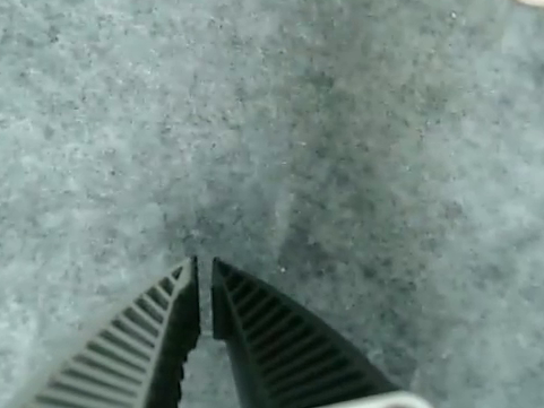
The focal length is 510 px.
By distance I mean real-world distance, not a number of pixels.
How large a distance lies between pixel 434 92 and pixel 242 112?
0.066 metres

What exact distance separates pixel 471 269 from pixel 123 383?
130 millimetres

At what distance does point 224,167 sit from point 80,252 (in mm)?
57

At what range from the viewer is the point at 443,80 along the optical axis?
177mm

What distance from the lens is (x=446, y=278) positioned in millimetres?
178

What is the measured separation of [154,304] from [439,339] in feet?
0.360

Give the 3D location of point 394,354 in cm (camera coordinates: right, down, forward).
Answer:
(4.1, 5.0, 17.8)

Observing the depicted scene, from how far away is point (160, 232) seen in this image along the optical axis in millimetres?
174

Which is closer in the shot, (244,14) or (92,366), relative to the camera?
(92,366)

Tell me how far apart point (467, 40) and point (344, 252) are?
8.3 cm

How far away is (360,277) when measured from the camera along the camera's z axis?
177 mm

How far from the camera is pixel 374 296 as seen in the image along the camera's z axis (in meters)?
0.178

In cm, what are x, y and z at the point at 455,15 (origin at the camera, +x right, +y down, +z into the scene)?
(6.2, -6.4, 17.6)

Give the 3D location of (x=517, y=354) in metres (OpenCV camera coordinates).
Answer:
(0.082, 0.050, 0.179)

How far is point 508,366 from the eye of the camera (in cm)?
17.9

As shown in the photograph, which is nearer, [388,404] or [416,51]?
[388,404]

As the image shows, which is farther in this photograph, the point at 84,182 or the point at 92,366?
the point at 84,182

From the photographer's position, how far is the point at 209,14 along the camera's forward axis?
173 mm

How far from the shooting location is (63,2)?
0.171m

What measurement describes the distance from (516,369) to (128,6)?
0.589 feet

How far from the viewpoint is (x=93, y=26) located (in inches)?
6.76
